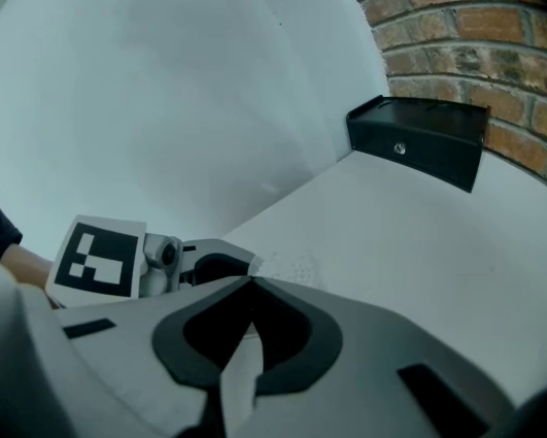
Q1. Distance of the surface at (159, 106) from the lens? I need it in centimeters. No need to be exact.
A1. It's 18 centimeters away.

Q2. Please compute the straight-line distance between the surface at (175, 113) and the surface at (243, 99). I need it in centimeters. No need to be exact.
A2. The distance is about 12 centimeters.

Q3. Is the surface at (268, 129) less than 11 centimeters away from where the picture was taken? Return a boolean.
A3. false

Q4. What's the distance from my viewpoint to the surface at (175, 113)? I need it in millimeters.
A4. It's 196 millimeters away.

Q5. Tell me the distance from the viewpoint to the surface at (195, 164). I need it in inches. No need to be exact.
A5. 10 inches, roughly.

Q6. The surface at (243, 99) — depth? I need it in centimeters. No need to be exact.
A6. 21 centimeters or so.

